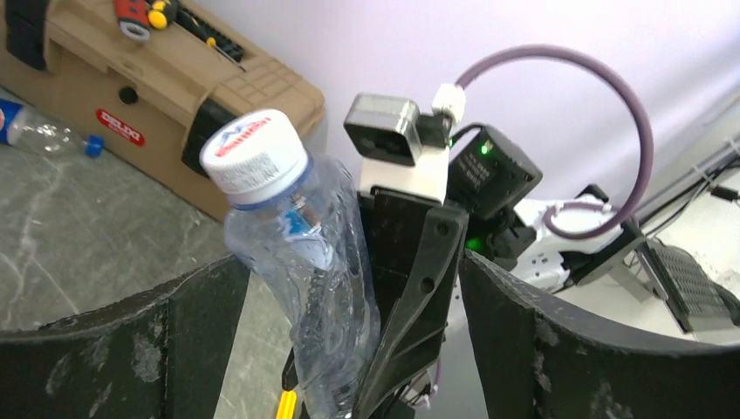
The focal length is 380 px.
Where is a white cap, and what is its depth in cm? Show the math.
Position in the image: (253, 153)
Endpoints: (215, 183), (295, 132)
Apparent size = sqrt((295 - 215)^2 + (183 - 132)^2) = 95 px
Real size: about 3.1 cm
Distance = focal length * real size / apparent size = 380 * 3.1 / 95 = 12.4 cm
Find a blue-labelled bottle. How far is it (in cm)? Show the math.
Position in the image: (31, 131)
Endpoints: (42, 154), (53, 118)
Apparent size = sqrt((53 - 42)^2 + (154 - 118)^2) = 38 px
Real size: about 5.4 cm
Distance = focal length * real size / apparent size = 380 * 5.4 / 38 = 54.0 cm
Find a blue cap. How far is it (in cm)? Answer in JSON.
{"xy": [93, 148], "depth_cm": 55.5}
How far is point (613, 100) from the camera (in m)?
0.641
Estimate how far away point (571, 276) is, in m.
0.511
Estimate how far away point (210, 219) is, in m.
0.619
